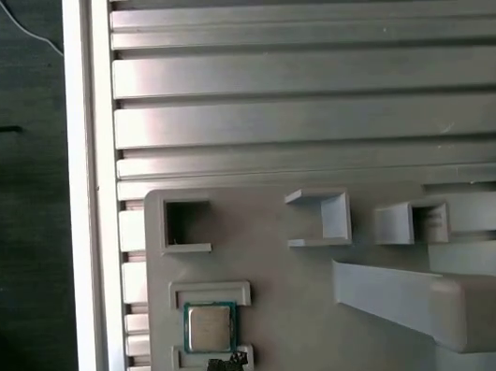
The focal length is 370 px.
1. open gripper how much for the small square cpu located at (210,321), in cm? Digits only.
3.7
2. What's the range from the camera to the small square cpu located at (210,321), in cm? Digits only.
26.5
